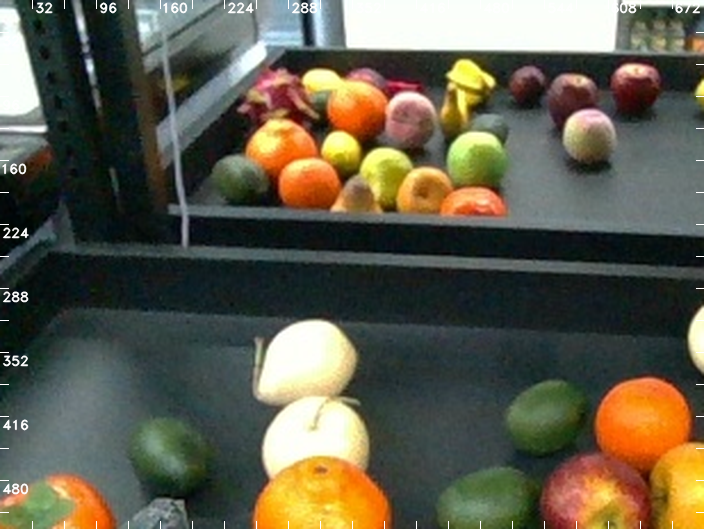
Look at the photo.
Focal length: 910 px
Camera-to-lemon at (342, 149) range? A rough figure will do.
About 1338 mm.
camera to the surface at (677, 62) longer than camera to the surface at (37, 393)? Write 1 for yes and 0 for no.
1
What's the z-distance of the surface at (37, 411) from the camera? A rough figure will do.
865 mm from the camera.
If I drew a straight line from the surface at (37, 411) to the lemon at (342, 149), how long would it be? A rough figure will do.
About 624 mm apart.
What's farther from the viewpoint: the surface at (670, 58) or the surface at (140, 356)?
It's the surface at (670, 58).
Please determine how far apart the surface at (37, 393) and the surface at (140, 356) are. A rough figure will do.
Best guess: 99 mm.
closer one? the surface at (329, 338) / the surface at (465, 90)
The surface at (329, 338) is the nearer one.
